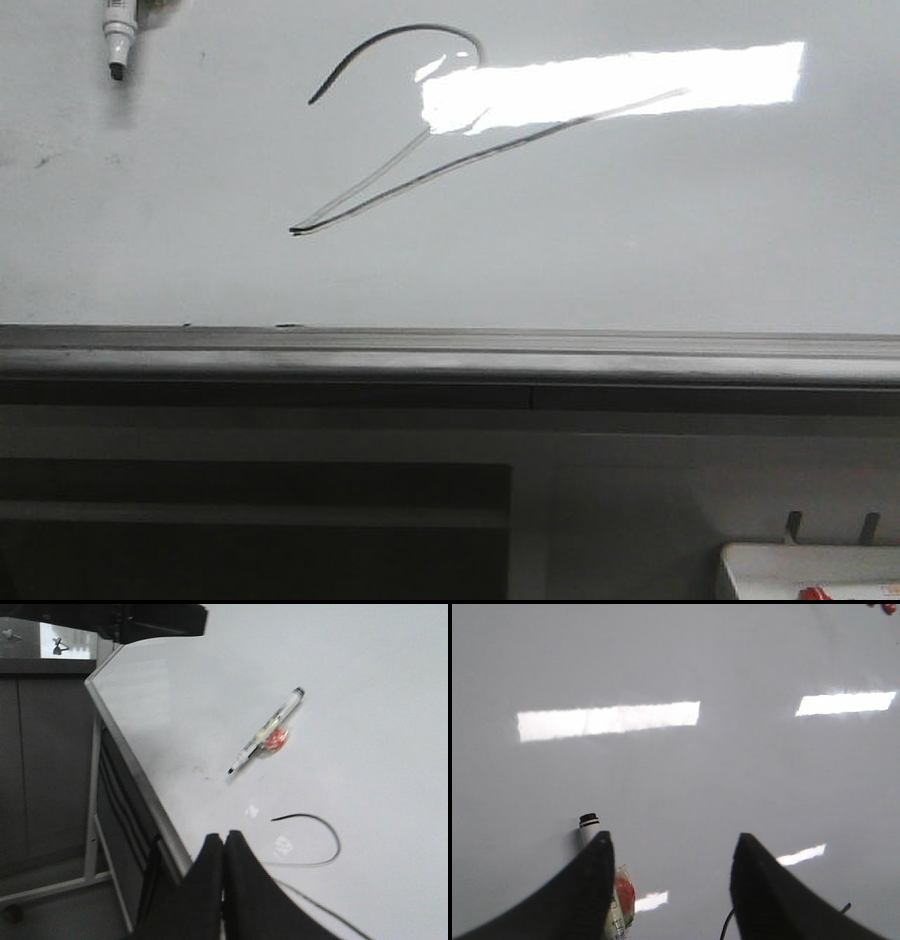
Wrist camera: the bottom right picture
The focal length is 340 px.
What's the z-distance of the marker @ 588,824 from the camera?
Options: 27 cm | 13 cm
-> 27 cm
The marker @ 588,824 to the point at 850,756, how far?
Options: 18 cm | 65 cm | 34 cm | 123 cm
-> 34 cm
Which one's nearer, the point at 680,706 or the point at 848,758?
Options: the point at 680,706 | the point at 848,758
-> the point at 680,706
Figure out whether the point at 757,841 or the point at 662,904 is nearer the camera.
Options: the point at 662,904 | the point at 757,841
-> the point at 757,841
